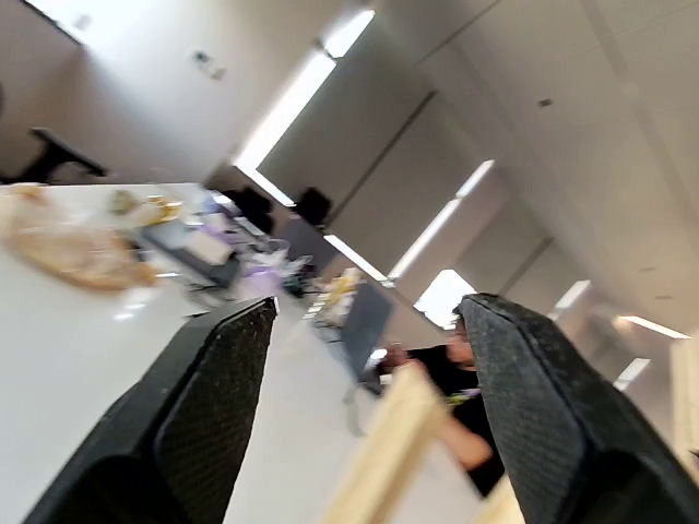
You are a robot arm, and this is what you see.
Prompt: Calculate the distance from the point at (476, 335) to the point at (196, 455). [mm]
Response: 69

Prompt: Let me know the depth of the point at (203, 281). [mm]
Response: 736

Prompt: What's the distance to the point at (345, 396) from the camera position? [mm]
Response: 758

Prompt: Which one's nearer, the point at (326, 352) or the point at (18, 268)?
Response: point at (18, 268)

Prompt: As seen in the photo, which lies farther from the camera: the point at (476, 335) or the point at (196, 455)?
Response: point at (476, 335)

